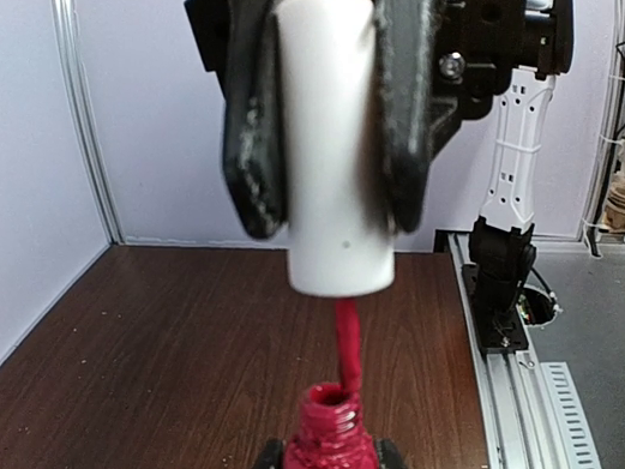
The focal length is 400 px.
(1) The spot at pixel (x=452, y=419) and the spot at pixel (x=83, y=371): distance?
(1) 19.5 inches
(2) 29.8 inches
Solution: (1) 19.5 inches
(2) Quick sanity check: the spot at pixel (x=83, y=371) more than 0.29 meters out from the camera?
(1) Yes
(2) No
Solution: (1) Yes
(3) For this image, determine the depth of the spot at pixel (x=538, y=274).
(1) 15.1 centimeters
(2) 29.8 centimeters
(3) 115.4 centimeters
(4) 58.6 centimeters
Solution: (4) 58.6 centimeters
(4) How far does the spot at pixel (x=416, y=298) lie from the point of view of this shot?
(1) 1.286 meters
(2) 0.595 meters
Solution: (2) 0.595 meters
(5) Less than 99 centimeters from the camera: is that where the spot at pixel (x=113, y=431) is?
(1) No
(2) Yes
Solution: (2) Yes
